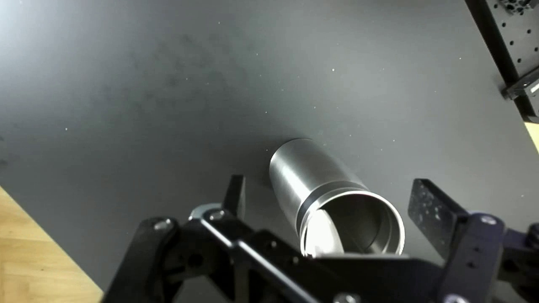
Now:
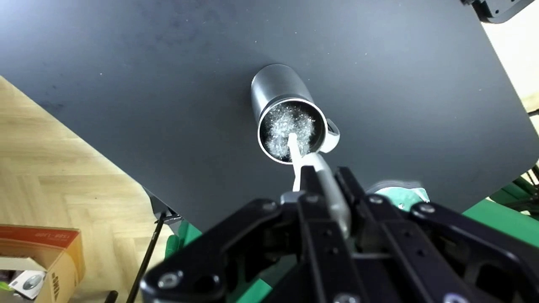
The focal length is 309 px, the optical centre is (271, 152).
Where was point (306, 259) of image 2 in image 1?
on the gripper
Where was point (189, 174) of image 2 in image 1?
hidden
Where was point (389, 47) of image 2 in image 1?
[421, 136]
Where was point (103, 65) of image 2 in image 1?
[72, 119]
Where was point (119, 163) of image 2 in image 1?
[66, 245]
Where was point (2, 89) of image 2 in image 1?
out of view
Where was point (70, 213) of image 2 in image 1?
[6, 286]
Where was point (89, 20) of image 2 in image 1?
[67, 64]
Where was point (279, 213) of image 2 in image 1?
on the gripper
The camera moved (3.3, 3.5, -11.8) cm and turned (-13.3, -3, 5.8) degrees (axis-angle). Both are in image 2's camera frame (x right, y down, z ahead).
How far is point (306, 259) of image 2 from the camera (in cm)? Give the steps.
Match in image 1: it moves with the camera, so can't triangulate
Depth ≈ 9.5 cm
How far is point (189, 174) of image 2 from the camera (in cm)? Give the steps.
Match in image 1: hidden, so can't triangulate
Depth ≈ 64.6 cm
